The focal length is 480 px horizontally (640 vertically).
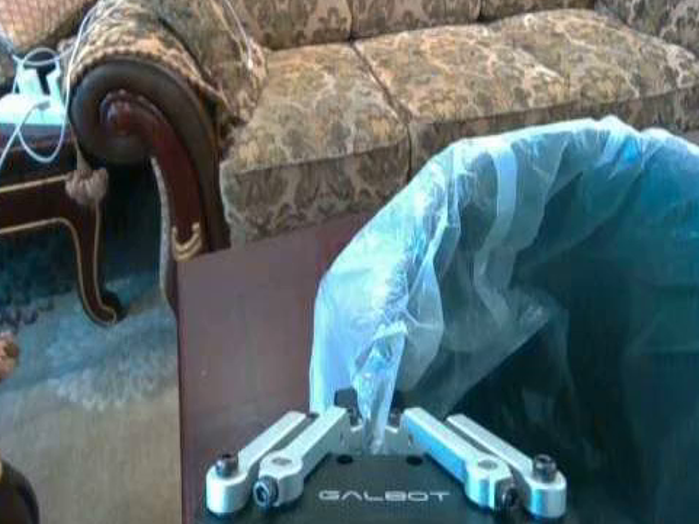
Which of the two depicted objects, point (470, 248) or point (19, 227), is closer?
point (470, 248)

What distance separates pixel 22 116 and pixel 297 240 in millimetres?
804

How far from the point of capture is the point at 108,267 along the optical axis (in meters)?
1.430

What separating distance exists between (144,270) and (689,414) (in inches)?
58.82

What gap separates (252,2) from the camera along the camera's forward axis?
5.129 ft

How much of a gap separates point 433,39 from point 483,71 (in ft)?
0.900

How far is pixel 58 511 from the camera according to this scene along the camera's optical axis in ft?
3.523

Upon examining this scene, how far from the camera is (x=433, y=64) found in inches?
58.56

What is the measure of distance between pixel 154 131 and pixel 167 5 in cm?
26.1

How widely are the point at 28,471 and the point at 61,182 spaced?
53.4cm

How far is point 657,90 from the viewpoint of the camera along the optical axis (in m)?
1.462

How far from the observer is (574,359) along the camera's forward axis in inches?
11.79

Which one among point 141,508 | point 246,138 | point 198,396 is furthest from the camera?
point 246,138

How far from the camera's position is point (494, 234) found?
0.233m

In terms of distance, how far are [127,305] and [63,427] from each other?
32.4cm

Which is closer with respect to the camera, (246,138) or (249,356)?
(249,356)

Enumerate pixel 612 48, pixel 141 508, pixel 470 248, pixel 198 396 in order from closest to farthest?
1. pixel 470 248
2. pixel 198 396
3. pixel 141 508
4. pixel 612 48

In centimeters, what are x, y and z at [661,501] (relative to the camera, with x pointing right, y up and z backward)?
(18.2, -10.5, -27.7)

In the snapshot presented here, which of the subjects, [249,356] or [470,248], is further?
[249,356]

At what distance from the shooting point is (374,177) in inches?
50.65

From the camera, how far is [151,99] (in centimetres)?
108.8

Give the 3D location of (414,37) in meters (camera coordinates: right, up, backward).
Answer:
(0.240, 0.619, -1.704)

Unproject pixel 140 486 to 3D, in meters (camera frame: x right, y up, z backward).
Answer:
(-0.490, -0.395, -1.108)
